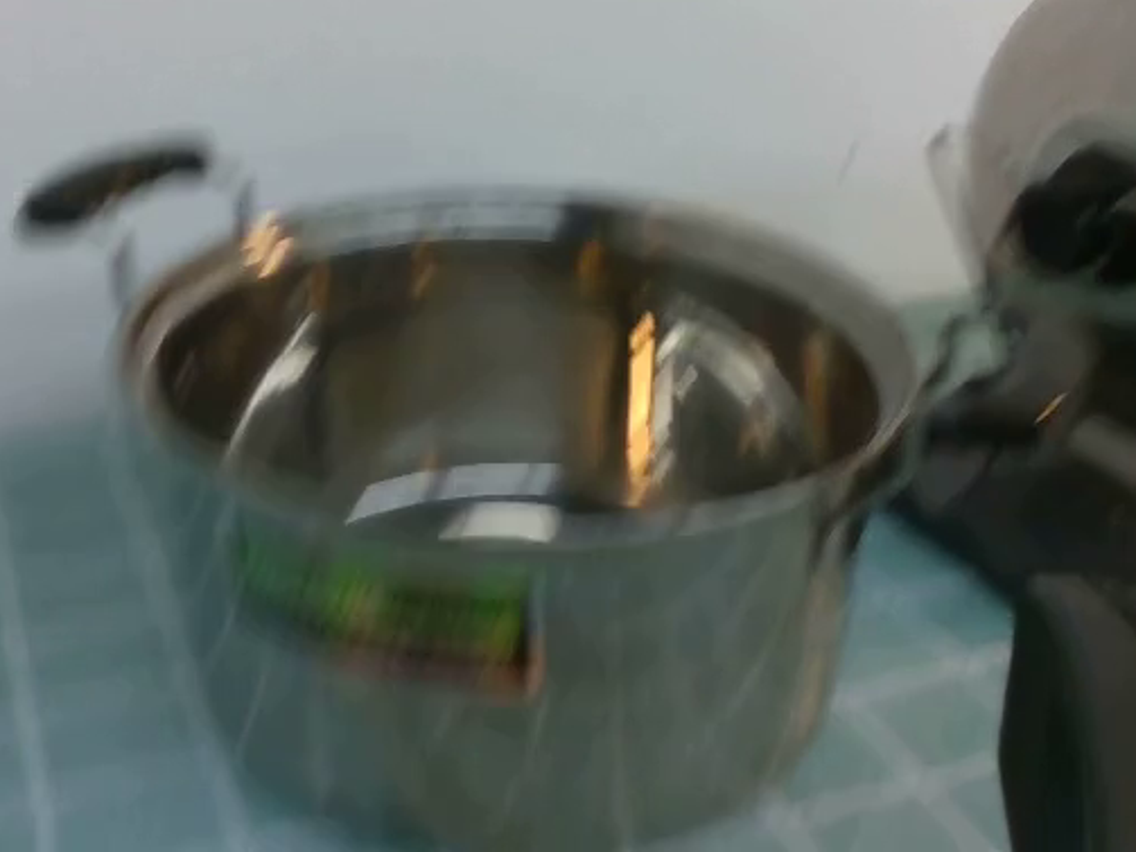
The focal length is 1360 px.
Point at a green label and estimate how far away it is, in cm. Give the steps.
Location: (398, 624)
Endpoints: (250, 597), (536, 636)
Span in pixels = √((536 − 250)² + (636 − 597)²) = 289 px
Actual span ≈ 7.9 cm
Distance from the camera = focal length × actual span / span in pixels = 1360 × 7.9 / 289 = 37.2 cm
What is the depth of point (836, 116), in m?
0.719
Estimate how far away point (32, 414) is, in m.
0.580
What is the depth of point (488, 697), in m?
0.358
